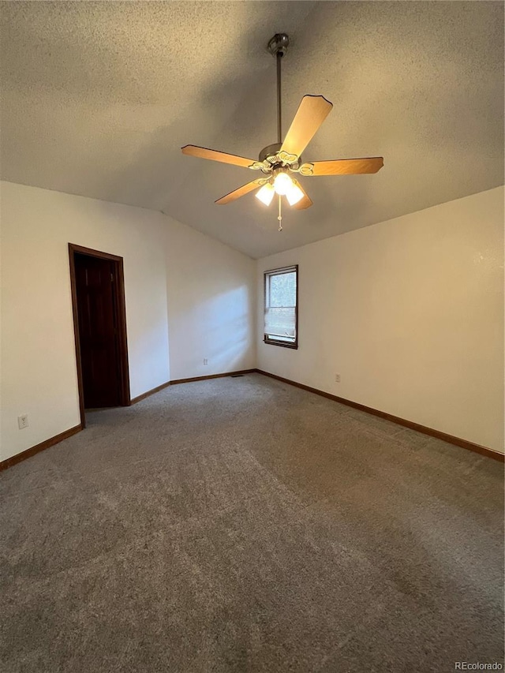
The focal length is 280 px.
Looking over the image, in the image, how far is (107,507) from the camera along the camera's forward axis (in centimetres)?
191

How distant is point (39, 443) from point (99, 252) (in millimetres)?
2109

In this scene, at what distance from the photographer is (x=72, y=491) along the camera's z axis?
2.09 meters

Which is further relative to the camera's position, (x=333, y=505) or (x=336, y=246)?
(x=336, y=246)

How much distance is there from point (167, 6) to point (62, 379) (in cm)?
299

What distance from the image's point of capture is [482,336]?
251cm

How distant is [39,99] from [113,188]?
1.31m

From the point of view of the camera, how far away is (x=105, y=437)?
2.95m

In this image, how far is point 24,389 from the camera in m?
2.54

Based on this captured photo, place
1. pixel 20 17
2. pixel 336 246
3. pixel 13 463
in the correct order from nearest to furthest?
pixel 20 17 → pixel 13 463 → pixel 336 246

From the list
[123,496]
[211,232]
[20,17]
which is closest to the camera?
[20,17]

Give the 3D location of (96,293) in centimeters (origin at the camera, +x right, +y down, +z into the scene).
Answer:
(-210, -58, 379)

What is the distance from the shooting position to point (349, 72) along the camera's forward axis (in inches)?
70.7

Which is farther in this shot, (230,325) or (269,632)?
(230,325)

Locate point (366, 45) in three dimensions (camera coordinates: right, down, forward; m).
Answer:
(0.66, -1.67, 1.62)

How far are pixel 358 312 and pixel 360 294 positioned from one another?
0.23 m

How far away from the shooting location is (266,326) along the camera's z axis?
5.41 meters

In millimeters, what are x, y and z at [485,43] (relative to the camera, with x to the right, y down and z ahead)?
(1219, -1530, 1473)

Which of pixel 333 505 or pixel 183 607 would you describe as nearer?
pixel 183 607

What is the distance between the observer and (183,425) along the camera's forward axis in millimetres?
3225

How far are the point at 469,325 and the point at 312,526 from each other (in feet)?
7.31

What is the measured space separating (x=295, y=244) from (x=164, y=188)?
2.03m

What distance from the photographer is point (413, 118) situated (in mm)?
1969
